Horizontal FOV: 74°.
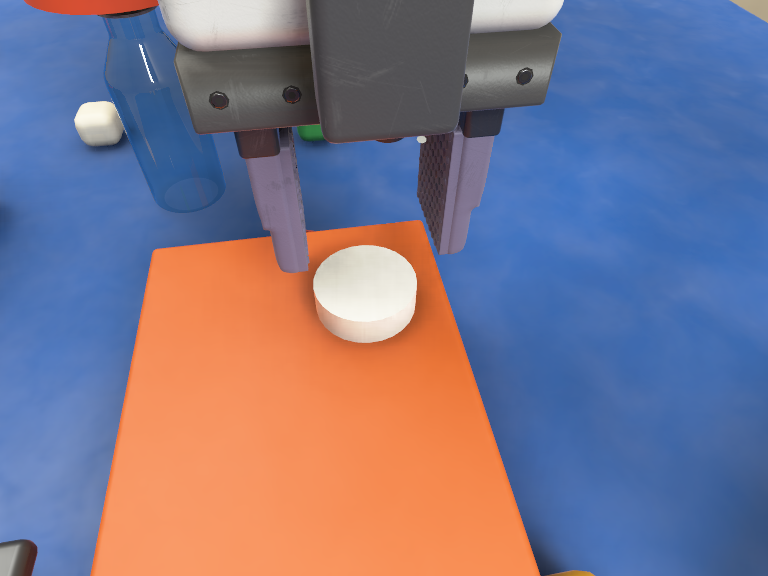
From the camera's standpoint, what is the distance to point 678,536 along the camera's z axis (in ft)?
0.662

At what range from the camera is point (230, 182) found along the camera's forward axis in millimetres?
356

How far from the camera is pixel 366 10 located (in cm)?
9.4

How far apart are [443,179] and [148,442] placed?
0.424 feet

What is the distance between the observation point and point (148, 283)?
0.697 feet

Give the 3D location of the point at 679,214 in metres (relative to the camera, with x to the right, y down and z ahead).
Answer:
(0.194, -0.048, 0.334)

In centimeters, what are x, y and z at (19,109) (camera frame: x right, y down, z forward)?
(-30.3, -14.8, 42.1)

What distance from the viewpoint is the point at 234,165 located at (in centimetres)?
36.9

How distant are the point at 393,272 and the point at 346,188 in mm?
169

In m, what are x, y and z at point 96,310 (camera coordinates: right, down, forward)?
(-0.158, 0.012, 0.278)

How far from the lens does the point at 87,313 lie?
0.277 metres

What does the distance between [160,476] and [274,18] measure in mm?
135

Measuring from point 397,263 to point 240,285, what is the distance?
0.067 m

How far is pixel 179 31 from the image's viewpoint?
11.2 cm

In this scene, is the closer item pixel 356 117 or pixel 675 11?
pixel 356 117

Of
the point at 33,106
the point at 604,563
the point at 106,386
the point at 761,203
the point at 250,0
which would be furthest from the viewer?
the point at 33,106

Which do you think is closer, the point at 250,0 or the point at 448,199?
the point at 250,0

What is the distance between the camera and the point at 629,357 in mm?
258

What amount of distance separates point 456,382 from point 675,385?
0.135 metres

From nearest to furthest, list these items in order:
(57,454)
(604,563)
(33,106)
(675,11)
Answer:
(604,563), (57,454), (33,106), (675,11)

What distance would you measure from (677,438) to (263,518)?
18.6 centimetres

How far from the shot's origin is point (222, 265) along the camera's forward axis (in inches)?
8.63

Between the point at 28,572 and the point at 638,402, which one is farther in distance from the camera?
the point at 638,402
